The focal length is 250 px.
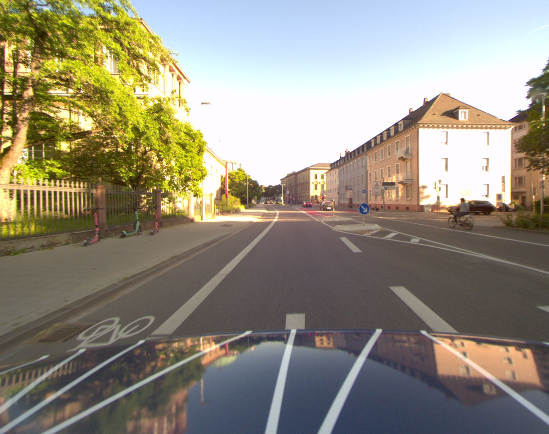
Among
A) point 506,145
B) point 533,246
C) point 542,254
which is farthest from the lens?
point 506,145

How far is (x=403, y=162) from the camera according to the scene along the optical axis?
34.5 meters

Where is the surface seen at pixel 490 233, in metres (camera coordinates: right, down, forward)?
(10.52, 0.82, 11.50)

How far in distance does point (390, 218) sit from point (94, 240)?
20.3 m

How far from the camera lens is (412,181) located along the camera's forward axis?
32.2 m

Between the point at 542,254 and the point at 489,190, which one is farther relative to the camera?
the point at 489,190

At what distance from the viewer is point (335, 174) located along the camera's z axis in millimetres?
75095

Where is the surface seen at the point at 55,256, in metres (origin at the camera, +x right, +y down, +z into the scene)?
(-6.17, 1.09, 7.77)

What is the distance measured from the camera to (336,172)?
245 ft

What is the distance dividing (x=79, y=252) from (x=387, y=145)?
1657 inches

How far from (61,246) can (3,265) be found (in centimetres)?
179

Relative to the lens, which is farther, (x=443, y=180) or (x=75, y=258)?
(x=443, y=180)

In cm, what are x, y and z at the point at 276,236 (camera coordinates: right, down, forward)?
(17, 90, 1201)

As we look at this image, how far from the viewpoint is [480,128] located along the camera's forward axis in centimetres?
2985

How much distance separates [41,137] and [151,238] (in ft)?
18.5

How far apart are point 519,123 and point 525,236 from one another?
37.5 meters

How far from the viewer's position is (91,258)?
7593mm

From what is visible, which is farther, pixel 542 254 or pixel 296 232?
pixel 296 232

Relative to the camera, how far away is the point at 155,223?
11.8 m

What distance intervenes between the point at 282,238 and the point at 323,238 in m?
1.77

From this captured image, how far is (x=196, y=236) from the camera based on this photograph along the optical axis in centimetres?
1210

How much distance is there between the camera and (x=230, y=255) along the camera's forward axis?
8.34 m

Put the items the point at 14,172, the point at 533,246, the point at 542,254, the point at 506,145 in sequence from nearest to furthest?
the point at 542,254
the point at 533,246
the point at 14,172
the point at 506,145
